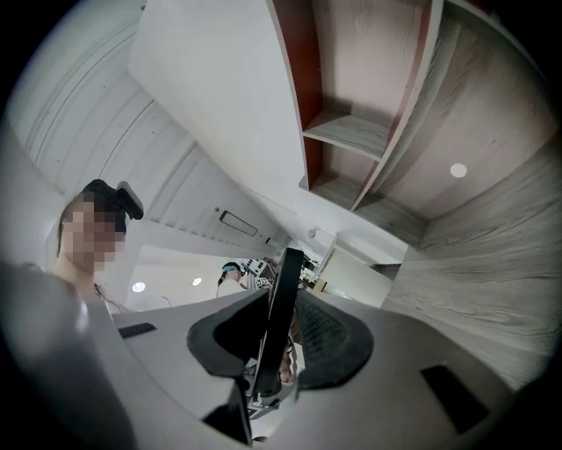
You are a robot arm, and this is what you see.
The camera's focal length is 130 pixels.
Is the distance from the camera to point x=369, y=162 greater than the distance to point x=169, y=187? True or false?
False.
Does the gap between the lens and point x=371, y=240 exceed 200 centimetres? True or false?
False.
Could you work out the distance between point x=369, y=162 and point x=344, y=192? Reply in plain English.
The distance is about 18.5 centimetres.
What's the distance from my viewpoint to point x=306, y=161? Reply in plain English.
40.7 centimetres, roughly.
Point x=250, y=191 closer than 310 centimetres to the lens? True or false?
True.
